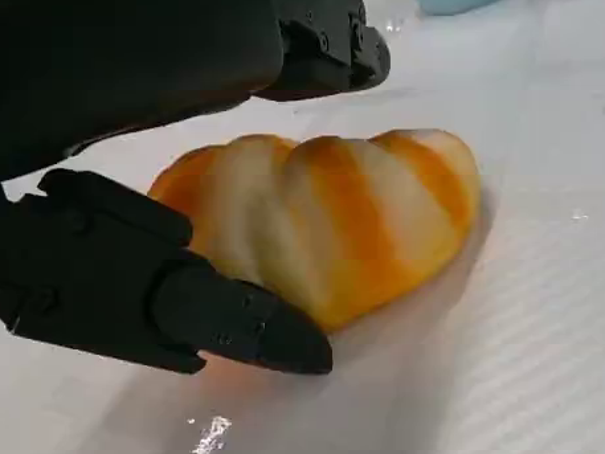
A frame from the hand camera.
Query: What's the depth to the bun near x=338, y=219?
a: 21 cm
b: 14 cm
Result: b
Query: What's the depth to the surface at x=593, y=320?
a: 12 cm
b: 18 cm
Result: a
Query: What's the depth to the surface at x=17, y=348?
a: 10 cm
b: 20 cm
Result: b
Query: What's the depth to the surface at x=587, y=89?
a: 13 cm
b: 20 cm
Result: b
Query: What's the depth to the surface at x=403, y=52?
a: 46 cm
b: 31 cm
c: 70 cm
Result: b
